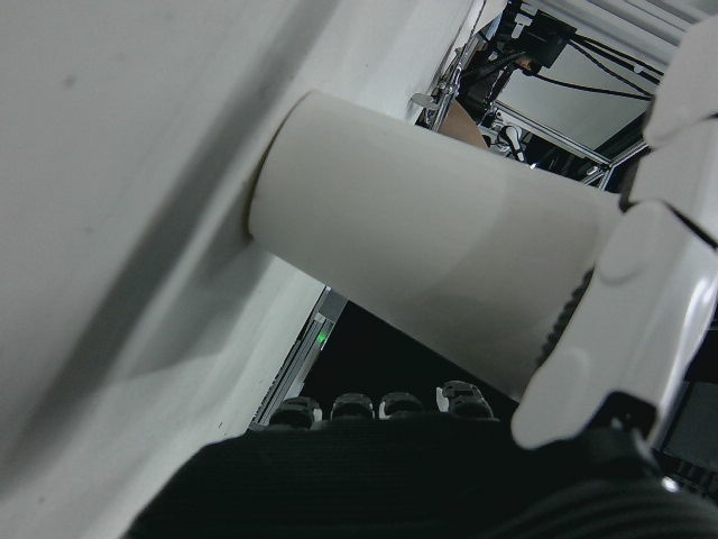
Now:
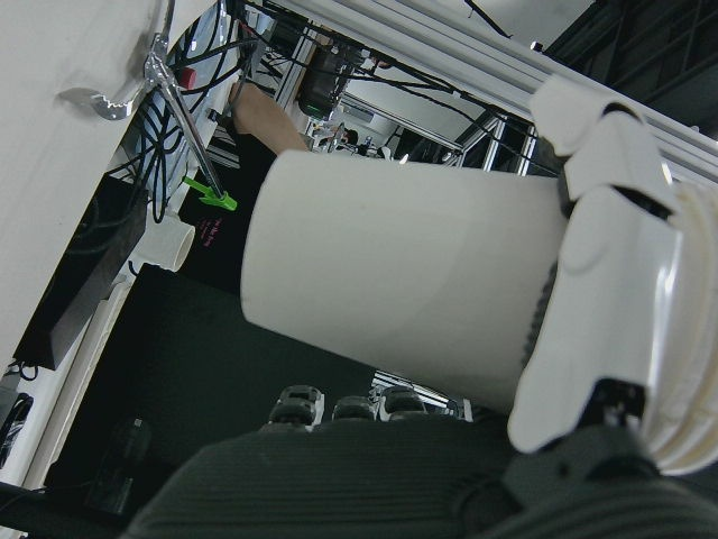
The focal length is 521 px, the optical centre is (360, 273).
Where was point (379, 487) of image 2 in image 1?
on the gripper
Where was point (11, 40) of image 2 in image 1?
[422, 51]
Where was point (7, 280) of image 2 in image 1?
hidden
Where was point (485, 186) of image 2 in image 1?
moved
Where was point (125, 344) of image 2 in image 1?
[353, 324]
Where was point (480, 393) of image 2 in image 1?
on the gripper
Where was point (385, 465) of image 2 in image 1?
on the gripper
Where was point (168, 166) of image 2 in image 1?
hidden
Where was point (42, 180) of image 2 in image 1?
hidden
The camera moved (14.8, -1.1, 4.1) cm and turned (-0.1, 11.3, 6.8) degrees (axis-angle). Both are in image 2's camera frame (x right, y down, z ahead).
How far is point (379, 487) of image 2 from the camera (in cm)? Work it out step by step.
Match in image 1: it moves with the camera, so can't triangulate
Depth by eye ≈ 8.2 cm
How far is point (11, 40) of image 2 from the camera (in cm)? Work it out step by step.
Match in image 1: (422, 51)
Lens distortion: small
Without the rotation = (422, 51) rotated by (0.1, -11.3, -6.8) degrees = (292, 50)
Shift in x = 292 − 11 = 281 px
Pixels from centre = 292 − 360 = -68 px
Depth = (focal length × move right − pixels from centre × move ahead) ÷ shift = (521 × 14.8 − (-68) × 4.1) ÷ 281 = (7710.8 − (-278.8)) ÷ 281 = 7989.6 ÷ 281 = 28.4 cm
